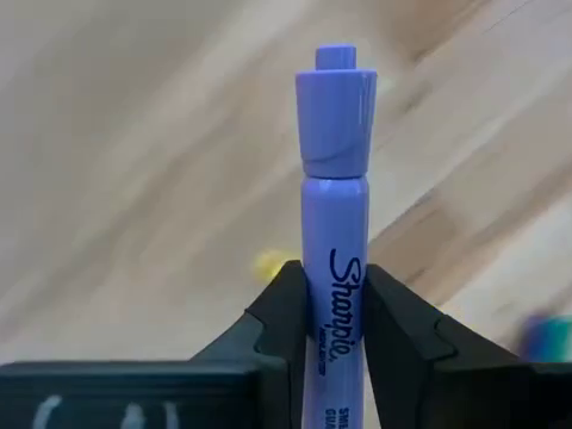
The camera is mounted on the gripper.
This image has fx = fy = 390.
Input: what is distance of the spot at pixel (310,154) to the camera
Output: Maybe 81mm.
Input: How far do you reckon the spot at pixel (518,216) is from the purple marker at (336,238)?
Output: I get 119mm.
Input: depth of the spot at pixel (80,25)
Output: I'd say 137mm.
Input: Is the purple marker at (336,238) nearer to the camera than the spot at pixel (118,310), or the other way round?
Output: The purple marker at (336,238).
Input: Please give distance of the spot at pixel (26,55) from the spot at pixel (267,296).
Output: I'd say 124mm.
